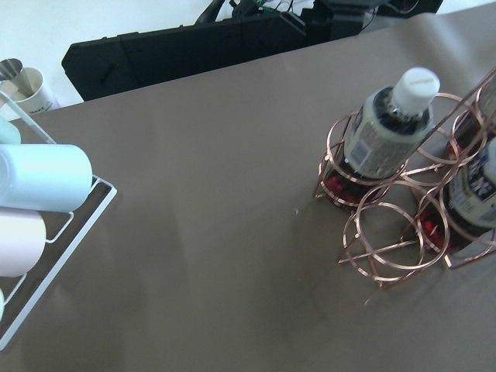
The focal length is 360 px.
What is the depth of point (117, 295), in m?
0.433
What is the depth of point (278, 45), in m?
0.607
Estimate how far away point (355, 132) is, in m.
0.349
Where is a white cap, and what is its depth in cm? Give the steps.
Pixel: (417, 87)
Edge pixels: (399, 79), (431, 101)
Apparent size = √((431 − 399)² + (101 − 79)²) = 39 px
Real size ≈ 3.1 cm
Distance from the camera = focal length × real size ÷ apparent size = 360 × 3.1 ÷ 39 = 28.6 cm
